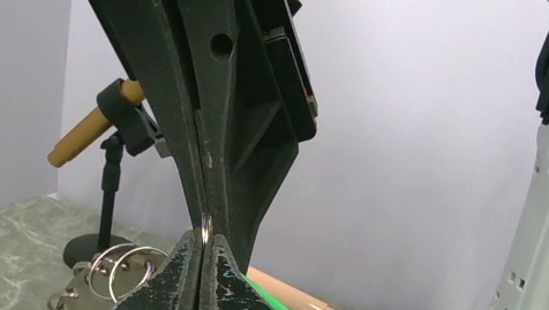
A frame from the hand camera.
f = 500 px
the surface at (222, 231) or the surface at (397, 288) farther away = The surface at (397, 288)
closer to viewer the surface at (13, 304) vs the surface at (527, 166) = The surface at (13, 304)
direct distance the surface at (248, 33)–the surface at (134, 187) = 28 inches
range the surface at (300, 121) to the surface at (527, 166) = 22 inches
distance camera to the surface at (134, 187) = 34 inches
the surface at (300, 121) depth estimate = 9 inches
